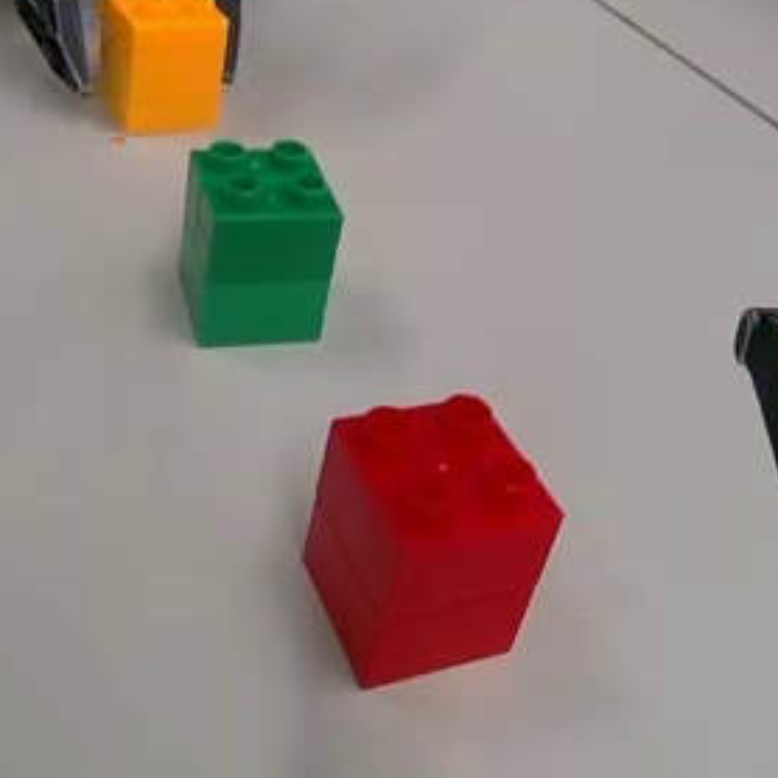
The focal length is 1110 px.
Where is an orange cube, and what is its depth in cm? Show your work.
Location: (166, 32)
Opposite edges: (102, 54), (225, 54)
Size in the image = 225 - 102 = 123 px
True size ≈ 3.7 cm
Depth = focal length · true size / size in the image = 1110 · 3.7 / 123 = 33.4 cm
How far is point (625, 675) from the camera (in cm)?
19.7
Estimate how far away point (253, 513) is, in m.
0.22
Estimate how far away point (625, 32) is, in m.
0.47
